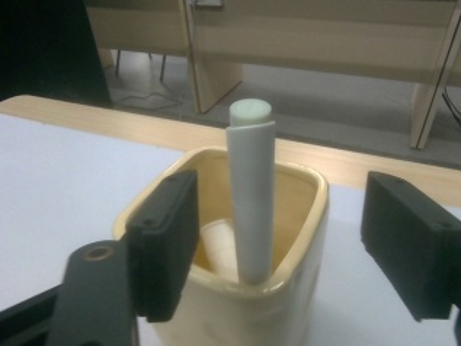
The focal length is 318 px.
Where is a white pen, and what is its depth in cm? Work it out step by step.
Position in the image: (251, 194)
Opposite edges: (231, 192), (274, 192)
Size in the image = 274 - 231 = 43 px
True size ≈ 1.1 cm
Distance = focal length × true size / size in the image = 318 × 1.1 / 43 = 8.1 cm
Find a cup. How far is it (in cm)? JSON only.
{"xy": [236, 308], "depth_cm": 11.7}
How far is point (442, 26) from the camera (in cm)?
127.3
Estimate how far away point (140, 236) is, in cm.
6.6
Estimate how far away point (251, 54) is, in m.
1.613
